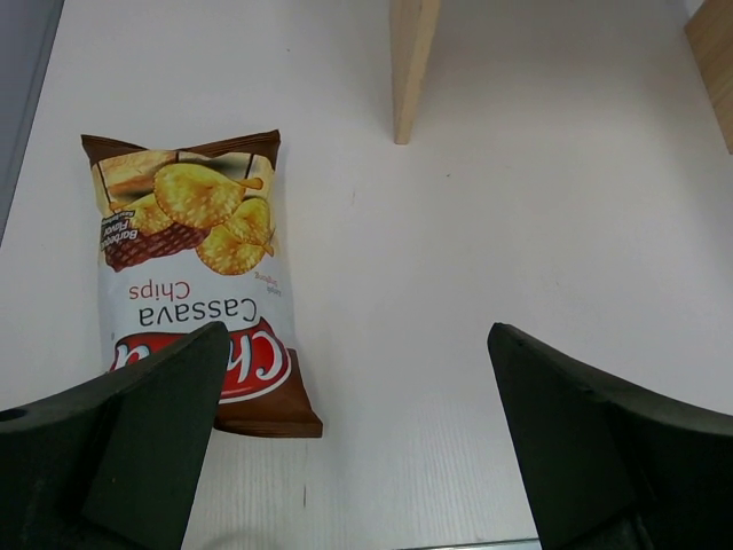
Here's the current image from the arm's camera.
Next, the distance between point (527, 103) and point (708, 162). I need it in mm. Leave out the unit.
213
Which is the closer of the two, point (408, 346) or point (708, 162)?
point (408, 346)
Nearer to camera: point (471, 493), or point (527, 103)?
point (471, 493)
